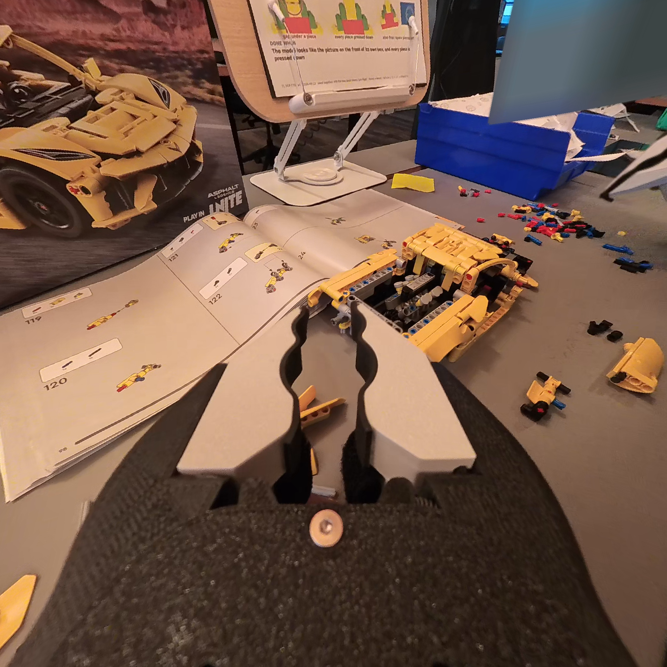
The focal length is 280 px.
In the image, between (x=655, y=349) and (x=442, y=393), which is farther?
(x=655, y=349)

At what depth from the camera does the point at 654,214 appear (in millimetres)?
465

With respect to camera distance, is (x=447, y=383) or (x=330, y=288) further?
(x=330, y=288)

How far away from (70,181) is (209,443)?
13.16 inches

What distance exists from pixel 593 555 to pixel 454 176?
61.5 cm

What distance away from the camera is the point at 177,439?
0.07 meters

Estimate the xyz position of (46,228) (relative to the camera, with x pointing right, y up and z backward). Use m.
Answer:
(-0.269, 0.099, -0.263)

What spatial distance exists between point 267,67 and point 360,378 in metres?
0.36

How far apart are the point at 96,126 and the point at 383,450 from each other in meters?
0.37

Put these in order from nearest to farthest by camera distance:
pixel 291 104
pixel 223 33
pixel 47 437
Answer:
pixel 47 437
pixel 223 33
pixel 291 104

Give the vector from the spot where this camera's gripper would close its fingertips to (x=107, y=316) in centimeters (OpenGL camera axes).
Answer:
(-21.2, 0.1, -11.0)

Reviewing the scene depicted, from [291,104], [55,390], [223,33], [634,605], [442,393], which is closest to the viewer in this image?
[442,393]

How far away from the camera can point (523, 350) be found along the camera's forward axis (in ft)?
0.83

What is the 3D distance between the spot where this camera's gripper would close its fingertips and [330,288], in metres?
0.08

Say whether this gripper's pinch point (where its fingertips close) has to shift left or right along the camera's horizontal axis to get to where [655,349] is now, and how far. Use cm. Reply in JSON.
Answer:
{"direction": "right", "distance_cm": 27.2}

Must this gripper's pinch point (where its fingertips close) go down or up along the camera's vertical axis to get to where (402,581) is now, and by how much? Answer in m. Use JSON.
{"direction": "down", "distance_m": 0.053}

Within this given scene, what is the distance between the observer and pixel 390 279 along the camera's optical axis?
266 mm

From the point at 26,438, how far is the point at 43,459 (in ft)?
0.08

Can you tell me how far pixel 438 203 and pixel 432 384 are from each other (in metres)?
0.47

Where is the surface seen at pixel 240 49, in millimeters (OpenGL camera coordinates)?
(-101, 307, -303)

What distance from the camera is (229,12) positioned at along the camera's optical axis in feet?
0.95

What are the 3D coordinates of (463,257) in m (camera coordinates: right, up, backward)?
(0.108, 0.063, -0.232)

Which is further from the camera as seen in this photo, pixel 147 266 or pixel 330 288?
pixel 147 266

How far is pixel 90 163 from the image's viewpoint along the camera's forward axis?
0.27 meters

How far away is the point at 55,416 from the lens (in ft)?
0.63

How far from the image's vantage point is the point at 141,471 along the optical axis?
0.06 meters

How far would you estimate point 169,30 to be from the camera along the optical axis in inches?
10.55
